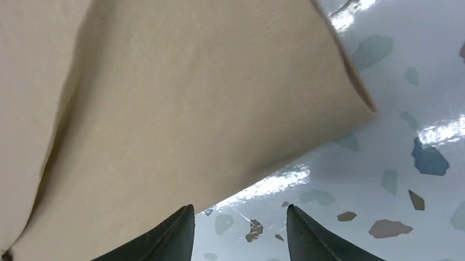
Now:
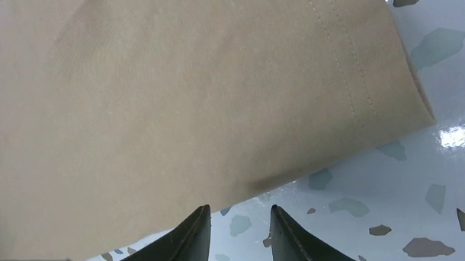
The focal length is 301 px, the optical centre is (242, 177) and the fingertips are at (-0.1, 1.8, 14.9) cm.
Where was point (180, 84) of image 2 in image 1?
[158, 99]
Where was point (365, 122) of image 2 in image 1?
[316, 120]
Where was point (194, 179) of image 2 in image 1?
[178, 184]
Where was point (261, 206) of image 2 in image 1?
[240, 204]
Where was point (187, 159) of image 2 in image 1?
[170, 165]
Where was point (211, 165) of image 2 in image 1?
[192, 169]
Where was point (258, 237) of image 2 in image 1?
[241, 233]
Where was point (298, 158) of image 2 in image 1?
[267, 156]
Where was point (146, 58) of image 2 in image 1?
[127, 77]
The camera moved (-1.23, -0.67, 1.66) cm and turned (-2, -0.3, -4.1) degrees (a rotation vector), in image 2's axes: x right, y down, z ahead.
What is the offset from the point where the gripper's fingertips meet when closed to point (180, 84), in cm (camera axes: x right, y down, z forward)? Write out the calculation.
In image 1: (158, 99)
Lens distortion: small
With the camera's turn undone = (158, 99) rotated by (2, 0.3, 4.1) degrees = (165, 82)
Parallax in x = 165 − 180 = -15 px
Pixels from centre = 165 − 242 = -77 px
Depth = (focal length × move right − pixels from centre × move ahead) ÷ parallax = (301 × (-1.23) − (-77) × 1.66) ÷ (-15) = (-370.23 − (-127.82)) ÷ (-15) = -242.41 ÷ (-15) = 16.2 cm
Right of the camera = (x − centre x) × depth ÷ focal length = (180 − 242) × 16.2 ÷ 301 = -3.3 cm
Down from the camera = (y − centre y) × depth ÷ focal length = (84 − 177) × 16.2 ÷ 301 = -5.0 cm
Offset = (right, down, depth) − fingertips = (-3.3, -5.0, 16.2) − (-0.1, 1.8, 14.9) = (-3.2, -6.8, 1.3) cm
If I closed now, would that point be between the fingertips? no
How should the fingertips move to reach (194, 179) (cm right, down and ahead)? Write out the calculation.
In image 1: (178, 184)
Lens distortion: small
With the camera's turn undone = (178, 184) rotated by (2, 0.3, 4.1) degrees = (180, 169)
Parallax in x = 180 − 194 = -14 px
Pixels from centre = 180 − 242 = -62 px
Depth = (focal length × move right − pixels from centre × move ahead) ÷ parallax = (301 × (-1.23) − (-62) × 1.66) ÷ (-14) = (-370.23 − (-102.92)) ÷ (-14) = -267.31 ÷ (-14) = 19.1 cm
Right of the camera = (x − centre x) × depth ÷ focal length = (194 − 242) × 19.1 ÷ 301 = -3.0 cm
Down from the camera = (y − centre y) × depth ÷ focal length = (179 − 177) × 19.1 ÷ 301 = 0.1 cm
Offset = (right, down, depth) − fingertips = (-3.0, 0.1, 19.1) − (-0.1, 1.8, 14.9) = (-2.9, -1.7, 4.2) cm
If I closed now, would that point be between the fingertips? no
